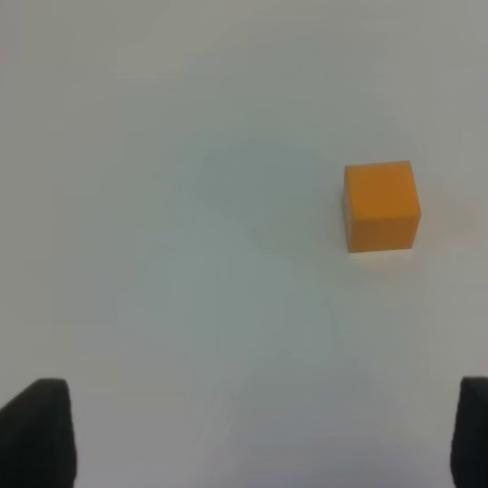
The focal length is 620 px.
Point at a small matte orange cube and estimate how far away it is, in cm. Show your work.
Location: (381, 198)
Edge pixels: (378, 164), (385, 249)
Span in pixels = sqrt((385 - 378)^2 + (249 - 164)^2) = 85 px
Actual span: about 5.3 cm
Depth = focal length * actual span / span in pixels = 620 * 5.3 / 85 = 38.7 cm
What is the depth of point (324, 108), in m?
0.459
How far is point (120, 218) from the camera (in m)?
0.425
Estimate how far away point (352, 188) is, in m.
0.371
